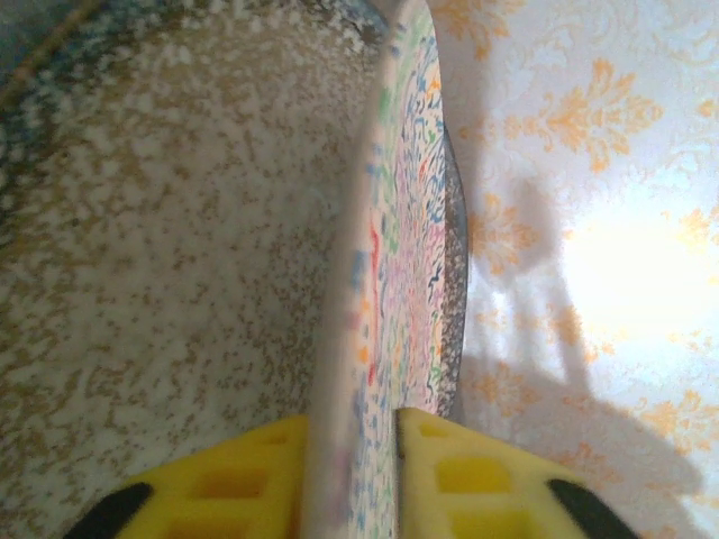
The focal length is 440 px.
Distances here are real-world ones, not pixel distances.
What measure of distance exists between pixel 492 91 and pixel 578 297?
0.483 feet

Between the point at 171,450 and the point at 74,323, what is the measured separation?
0.153ft

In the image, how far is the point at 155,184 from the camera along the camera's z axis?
0.11m

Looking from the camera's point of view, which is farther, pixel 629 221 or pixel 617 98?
pixel 629 221

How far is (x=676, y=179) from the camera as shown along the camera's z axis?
24.0 centimetres

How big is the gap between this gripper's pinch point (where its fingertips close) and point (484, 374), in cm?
29.9

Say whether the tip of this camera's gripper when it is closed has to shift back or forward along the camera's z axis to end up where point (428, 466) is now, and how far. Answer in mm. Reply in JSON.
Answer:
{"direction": "back", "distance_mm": 26}

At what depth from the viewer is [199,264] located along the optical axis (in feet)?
0.41

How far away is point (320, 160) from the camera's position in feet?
0.56

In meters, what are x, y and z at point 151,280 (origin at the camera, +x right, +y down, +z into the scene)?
(-0.051, 0.002, 0.110)

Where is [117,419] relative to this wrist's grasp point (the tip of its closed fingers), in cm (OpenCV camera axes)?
(-5.8, 0.1, 1.1)

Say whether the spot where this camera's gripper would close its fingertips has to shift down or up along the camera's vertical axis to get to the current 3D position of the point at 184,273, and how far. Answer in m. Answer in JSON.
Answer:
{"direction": "up", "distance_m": 0.034}

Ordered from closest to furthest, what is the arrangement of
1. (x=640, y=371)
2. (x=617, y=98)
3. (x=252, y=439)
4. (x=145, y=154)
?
(x=252, y=439) < (x=145, y=154) < (x=617, y=98) < (x=640, y=371)

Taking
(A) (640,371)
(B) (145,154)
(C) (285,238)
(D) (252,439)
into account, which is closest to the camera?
(D) (252,439)

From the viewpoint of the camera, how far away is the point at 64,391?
0.303 feet

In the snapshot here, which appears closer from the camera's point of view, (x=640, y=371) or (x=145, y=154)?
(x=145, y=154)

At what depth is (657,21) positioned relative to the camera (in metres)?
0.21

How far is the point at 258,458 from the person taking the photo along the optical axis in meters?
0.07

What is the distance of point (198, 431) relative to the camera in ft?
0.41

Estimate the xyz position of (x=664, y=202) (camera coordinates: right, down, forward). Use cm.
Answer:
(17.6, -3.9, 24.8)

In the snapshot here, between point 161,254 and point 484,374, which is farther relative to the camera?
point 484,374

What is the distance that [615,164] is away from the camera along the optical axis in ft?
0.82

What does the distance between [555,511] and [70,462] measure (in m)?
0.10

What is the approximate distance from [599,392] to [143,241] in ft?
1.09

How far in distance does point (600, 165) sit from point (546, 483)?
0.24 meters

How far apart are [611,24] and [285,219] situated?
19.9 centimetres

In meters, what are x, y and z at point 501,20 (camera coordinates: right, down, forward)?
(0.082, -0.139, 0.243)
